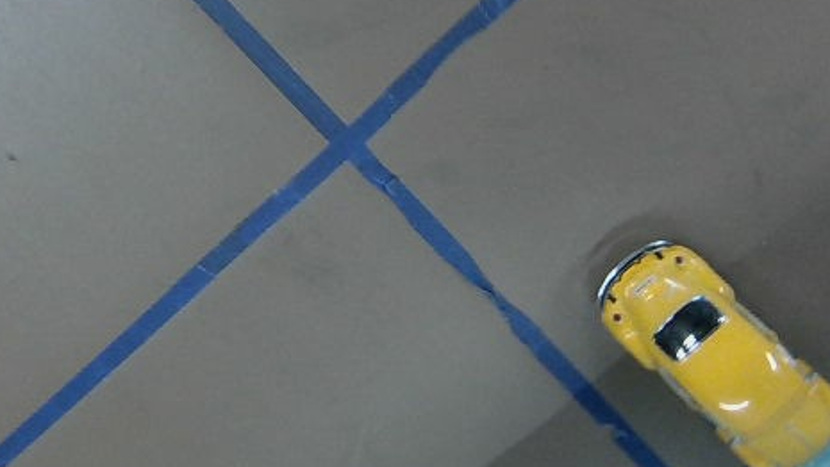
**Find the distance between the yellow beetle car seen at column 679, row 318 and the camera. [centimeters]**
Along the camera's viewing axis, the yellow beetle car seen at column 679, row 318 is 33.2 cm out.

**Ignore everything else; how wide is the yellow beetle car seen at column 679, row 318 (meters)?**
From the image, the width of the yellow beetle car seen at column 679, row 318 is estimated at 0.043 m.

